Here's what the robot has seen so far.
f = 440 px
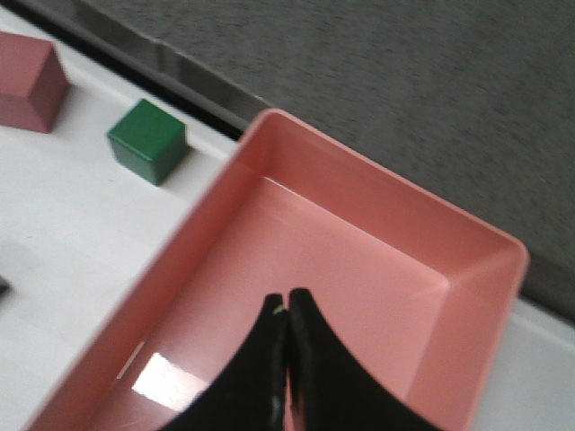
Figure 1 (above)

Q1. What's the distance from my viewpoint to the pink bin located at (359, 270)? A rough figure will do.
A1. About 0.42 m.

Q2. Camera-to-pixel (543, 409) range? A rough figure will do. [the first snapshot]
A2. About 0.40 m.

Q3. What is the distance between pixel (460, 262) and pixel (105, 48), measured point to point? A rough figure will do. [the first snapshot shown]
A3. About 0.40 m.

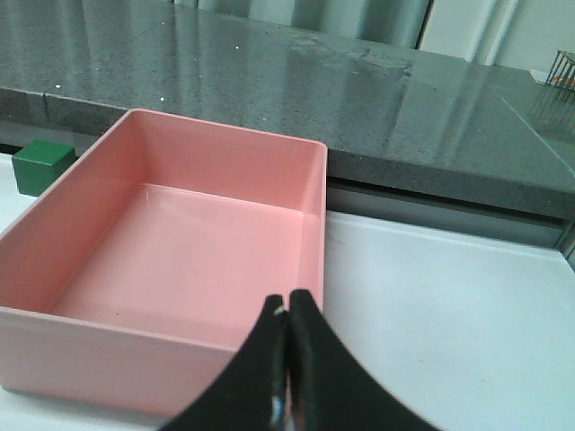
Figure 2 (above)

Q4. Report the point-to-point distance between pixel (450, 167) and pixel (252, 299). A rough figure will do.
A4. About 0.30 m.

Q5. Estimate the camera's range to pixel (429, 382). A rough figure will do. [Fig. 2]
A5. About 0.40 m.

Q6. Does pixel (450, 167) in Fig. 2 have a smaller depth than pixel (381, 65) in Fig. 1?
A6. Nope.

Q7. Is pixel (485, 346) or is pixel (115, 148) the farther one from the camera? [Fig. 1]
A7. Pixel (115, 148).

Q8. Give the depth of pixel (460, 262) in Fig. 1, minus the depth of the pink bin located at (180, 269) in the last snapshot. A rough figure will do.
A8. -0.06 m.

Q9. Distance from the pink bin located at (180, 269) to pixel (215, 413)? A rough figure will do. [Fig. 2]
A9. About 0.40 m.

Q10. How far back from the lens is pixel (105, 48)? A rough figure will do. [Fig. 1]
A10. About 0.45 m.

